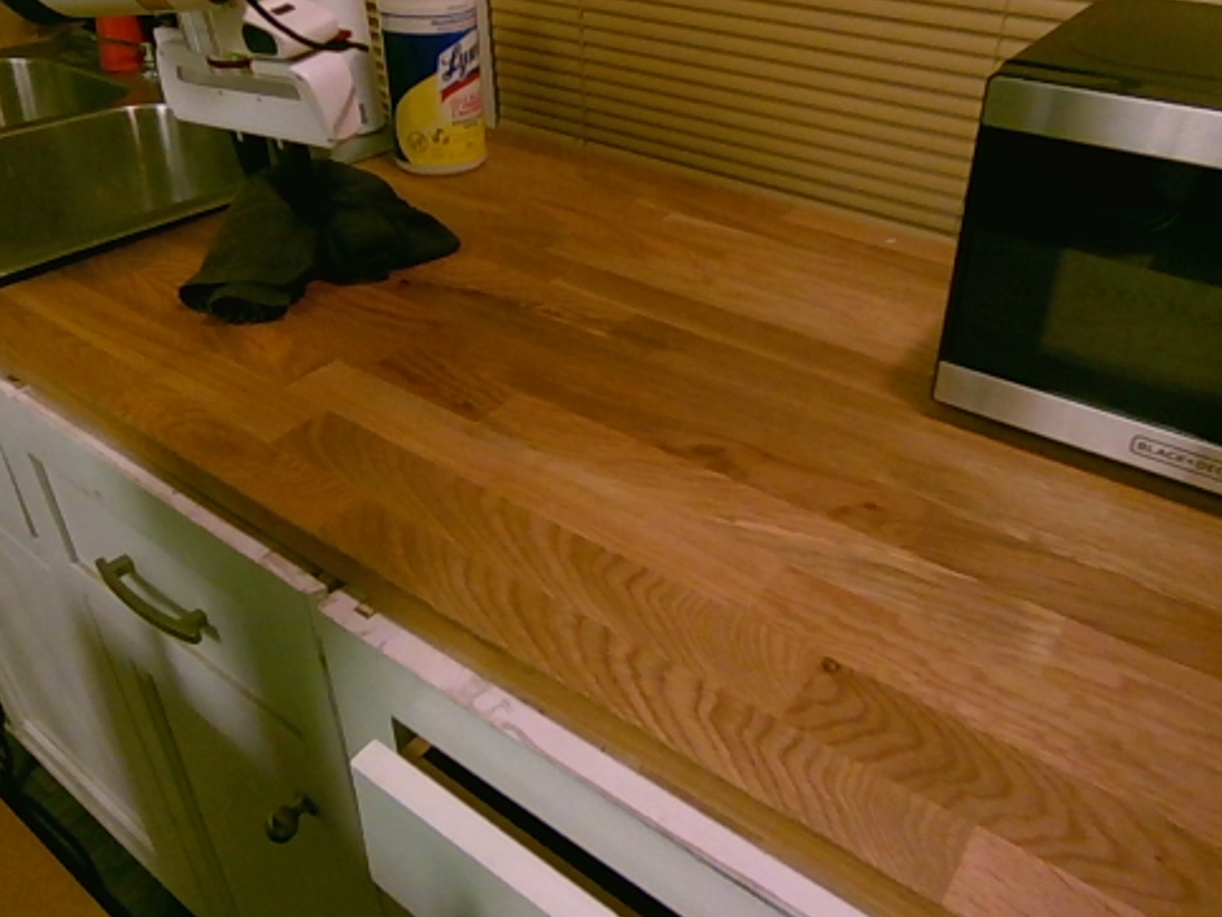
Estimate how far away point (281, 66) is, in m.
0.787
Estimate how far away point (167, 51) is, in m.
0.853
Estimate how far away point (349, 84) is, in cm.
81.9
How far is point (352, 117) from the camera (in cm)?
82.6
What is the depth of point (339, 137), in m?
0.819
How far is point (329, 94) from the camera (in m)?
0.801
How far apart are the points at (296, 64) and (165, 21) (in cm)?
16.4
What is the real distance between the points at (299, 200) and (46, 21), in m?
0.243
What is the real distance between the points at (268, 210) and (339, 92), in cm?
16.4
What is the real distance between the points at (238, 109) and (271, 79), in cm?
5.5
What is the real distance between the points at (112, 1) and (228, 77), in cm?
15.1
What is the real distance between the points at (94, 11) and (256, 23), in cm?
11.3
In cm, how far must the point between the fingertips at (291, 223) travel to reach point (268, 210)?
2.3
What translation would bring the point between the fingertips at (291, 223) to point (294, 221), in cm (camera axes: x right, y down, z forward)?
0.9, 0.1, -2.1
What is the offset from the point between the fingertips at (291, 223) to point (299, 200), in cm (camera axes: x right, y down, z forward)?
1.6, -1.7, -2.8
